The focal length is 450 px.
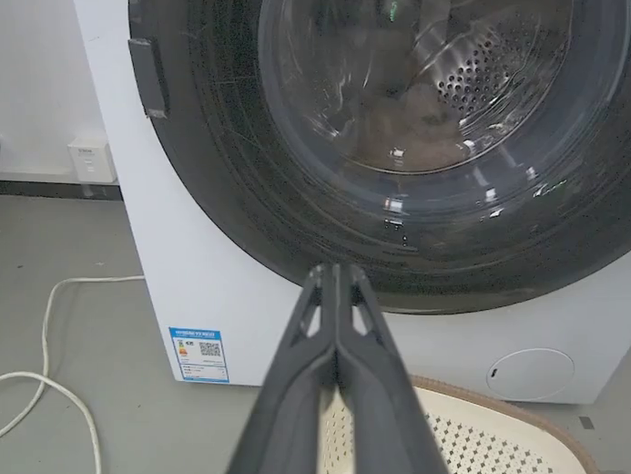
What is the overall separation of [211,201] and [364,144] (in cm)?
16.3

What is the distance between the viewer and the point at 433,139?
446mm

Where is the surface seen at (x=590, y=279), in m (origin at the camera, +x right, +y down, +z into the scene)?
(0.307, 0.048, 0.477)

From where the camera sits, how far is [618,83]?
0.36m

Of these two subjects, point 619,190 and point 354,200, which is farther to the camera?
point 354,200

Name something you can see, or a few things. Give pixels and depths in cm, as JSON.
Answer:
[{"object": "perforated drum", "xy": [482, 83], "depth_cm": 41.2}]

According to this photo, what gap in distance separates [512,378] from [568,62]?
40.5 centimetres

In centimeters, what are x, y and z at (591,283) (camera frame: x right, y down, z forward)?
(31.1, 5.3, 48.1)

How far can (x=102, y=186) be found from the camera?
1.14m

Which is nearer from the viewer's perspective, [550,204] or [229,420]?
[550,204]

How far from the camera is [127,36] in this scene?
38.3 centimetres

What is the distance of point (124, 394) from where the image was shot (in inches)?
26.50

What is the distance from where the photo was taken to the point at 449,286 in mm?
444

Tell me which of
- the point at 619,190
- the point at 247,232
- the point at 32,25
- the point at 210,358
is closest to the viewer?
the point at 619,190

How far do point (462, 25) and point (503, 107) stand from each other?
0.281 feet

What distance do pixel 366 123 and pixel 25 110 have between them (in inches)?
37.45

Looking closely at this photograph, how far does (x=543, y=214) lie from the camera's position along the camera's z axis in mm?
403

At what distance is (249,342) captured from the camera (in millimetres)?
588
